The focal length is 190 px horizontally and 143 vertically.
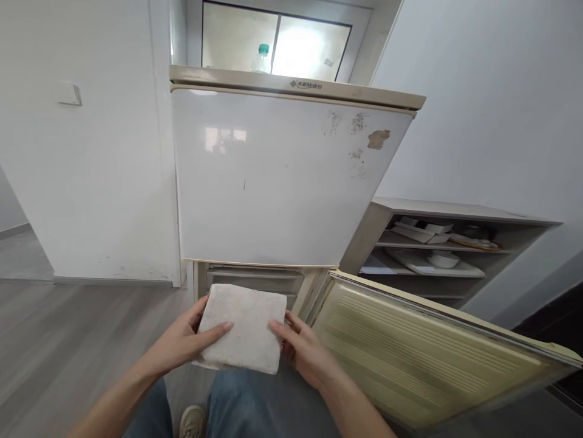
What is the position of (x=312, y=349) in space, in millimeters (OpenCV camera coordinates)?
(26, 242, 275)

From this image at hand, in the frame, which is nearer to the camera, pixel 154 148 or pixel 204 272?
pixel 204 272

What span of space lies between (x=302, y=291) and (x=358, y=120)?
788 millimetres

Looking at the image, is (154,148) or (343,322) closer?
(343,322)

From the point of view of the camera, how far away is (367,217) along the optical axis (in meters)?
1.009

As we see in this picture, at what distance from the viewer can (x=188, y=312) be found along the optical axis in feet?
0.819

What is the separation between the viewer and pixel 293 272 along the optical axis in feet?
2.663

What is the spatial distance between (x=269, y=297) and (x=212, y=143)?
1237 millimetres

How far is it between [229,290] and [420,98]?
0.608m

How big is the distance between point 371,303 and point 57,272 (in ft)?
6.553

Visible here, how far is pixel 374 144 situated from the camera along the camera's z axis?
0.475 metres

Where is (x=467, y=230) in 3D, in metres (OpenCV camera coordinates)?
(1.093, 0.096, 1.491)

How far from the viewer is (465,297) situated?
155.3 cm

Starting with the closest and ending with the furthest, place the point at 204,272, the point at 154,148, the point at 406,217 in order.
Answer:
1. the point at 204,272
2. the point at 154,148
3. the point at 406,217

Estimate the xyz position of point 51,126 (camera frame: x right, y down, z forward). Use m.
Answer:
(-1.062, -0.552, 0.630)

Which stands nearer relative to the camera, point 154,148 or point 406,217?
point 154,148

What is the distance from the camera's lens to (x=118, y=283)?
45.12 inches

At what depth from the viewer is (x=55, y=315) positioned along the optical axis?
33.26 inches

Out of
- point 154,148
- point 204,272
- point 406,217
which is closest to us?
point 204,272

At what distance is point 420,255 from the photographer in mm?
1365

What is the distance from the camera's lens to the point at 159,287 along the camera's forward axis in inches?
46.35

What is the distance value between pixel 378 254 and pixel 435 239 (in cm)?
34.4

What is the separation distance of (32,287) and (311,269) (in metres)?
2.032
